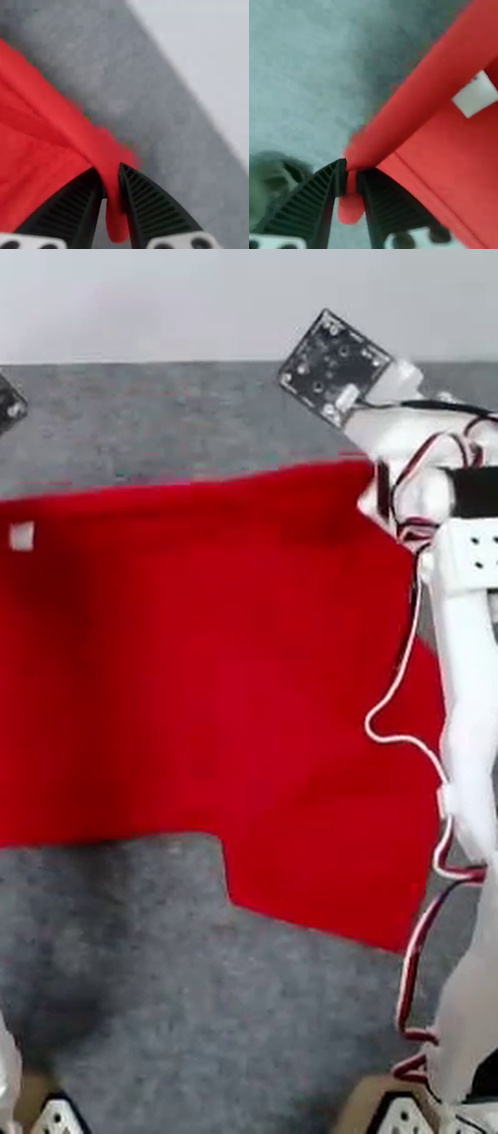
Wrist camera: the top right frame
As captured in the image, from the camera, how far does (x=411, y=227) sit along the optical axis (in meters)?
0.08

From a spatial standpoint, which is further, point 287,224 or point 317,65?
point 317,65

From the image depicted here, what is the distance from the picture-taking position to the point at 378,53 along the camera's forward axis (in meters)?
0.18

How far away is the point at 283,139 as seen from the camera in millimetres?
208

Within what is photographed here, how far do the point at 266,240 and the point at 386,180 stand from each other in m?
0.06

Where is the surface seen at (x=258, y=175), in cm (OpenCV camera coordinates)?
(-10.4, 4.7, 20.9)

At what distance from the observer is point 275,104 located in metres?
0.20

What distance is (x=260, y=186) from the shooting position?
0.21 metres

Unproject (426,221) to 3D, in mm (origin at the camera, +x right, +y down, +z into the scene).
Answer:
(18, 33, 83)

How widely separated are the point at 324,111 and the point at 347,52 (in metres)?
0.05

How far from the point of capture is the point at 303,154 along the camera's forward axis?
0.21 m

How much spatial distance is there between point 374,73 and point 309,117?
6.7 cm

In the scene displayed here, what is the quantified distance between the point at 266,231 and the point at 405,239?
46 millimetres

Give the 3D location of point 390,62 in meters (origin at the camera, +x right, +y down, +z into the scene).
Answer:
(0.013, -0.047, 0.179)

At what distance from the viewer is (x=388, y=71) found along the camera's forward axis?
181 millimetres

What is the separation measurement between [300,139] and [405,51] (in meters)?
0.12

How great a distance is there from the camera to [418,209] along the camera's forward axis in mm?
89

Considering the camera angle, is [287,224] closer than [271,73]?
Yes

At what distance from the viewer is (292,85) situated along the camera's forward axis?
0.643ft
